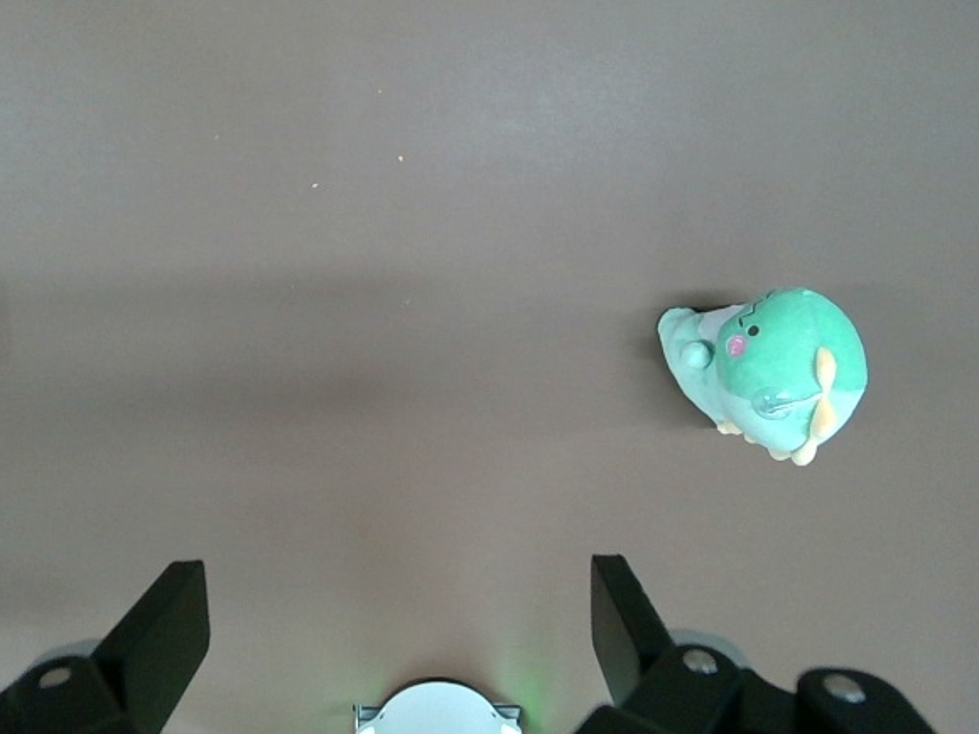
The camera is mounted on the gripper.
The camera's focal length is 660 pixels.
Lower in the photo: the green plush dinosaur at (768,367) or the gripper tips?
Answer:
The gripper tips.
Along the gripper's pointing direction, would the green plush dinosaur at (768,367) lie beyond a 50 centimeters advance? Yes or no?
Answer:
no
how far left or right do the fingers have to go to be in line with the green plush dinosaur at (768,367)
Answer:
9.9 inches right.
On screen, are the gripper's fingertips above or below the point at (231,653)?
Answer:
Above.
